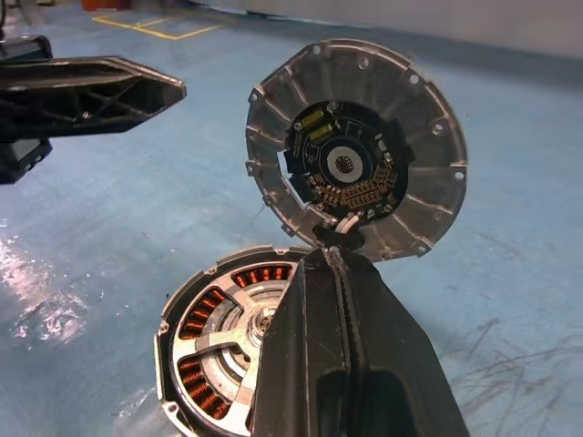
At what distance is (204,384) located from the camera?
0.132 meters

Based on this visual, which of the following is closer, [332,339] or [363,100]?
[332,339]

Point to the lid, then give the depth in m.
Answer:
[358,163], 0.137 m

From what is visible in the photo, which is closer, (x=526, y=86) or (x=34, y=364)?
(x=34, y=364)

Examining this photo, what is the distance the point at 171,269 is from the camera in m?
0.214

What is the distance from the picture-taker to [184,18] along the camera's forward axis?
81.1 cm

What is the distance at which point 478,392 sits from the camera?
0.497 feet

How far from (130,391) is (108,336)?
35 mm

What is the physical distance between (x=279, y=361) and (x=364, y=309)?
20 millimetres

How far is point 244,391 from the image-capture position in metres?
0.127

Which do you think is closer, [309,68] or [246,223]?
[309,68]

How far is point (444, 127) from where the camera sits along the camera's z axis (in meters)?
0.108

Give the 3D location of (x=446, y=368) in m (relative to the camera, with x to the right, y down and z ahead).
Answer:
(0.072, 0.067, 0.160)

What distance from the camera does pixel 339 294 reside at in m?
0.075

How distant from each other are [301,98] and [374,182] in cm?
4.1

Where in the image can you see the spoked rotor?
[233, 342]

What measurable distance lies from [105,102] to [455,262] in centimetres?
19.4

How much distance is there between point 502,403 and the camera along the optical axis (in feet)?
0.485

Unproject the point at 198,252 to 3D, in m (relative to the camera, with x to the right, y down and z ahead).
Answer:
(-0.055, 0.021, 0.224)
